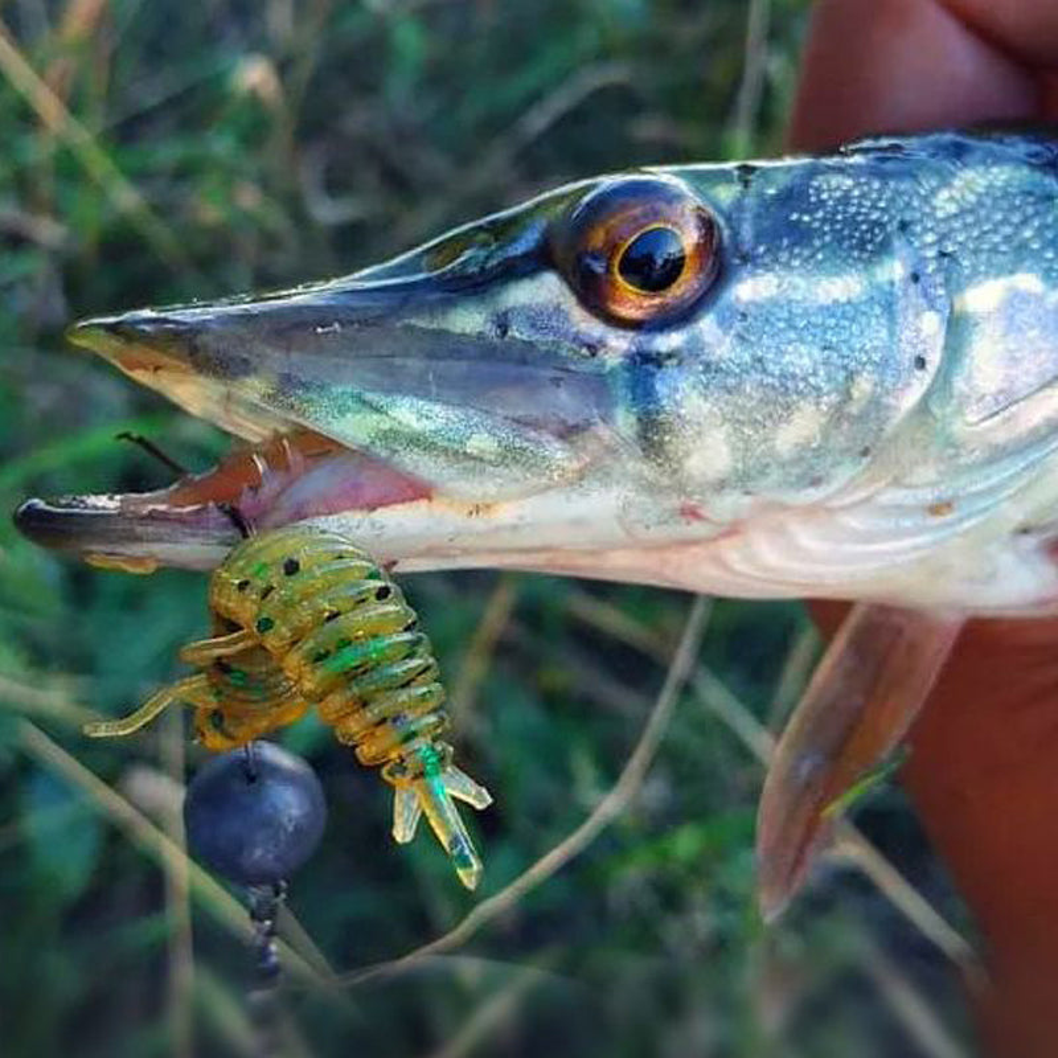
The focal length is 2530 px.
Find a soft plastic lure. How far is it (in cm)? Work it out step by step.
Pixel: (331, 668)
Endpoints: (212, 581), (482, 807)
Size in the image = sqrt((482 - 212)^2 + (807 - 581)^2) = 352 px
Actual size ≈ 3.1 cm
Distance from the camera = focal length * actual size / size in the image = 2530 * 3.1 / 352 = 22.3 cm
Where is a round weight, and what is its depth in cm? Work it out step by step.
Pixel: (254, 813)
Endpoints: (188, 844), (319, 784)
Size in the image = sqrt((319 - 188)^2 + (844 - 784)^2) = 144 px
Actual size ≈ 1.3 cm
Distance from the camera = focal length * actual size / size in the image = 2530 * 1.3 / 144 = 22.8 cm
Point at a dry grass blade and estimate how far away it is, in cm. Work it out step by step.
Pixel: (587, 827)
Endpoints: (357, 983), (706, 602)
Size in the image = sqrt((706 - 357)^2 + (983 - 602)^2) = 517 px
Actual size ≈ 6.4 cm
Distance from the camera = focal length * actual size / size in the image = 2530 * 6.4 / 517 = 31.3 cm
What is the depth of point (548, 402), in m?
0.246
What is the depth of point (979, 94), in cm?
34.8
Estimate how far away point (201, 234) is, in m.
0.422
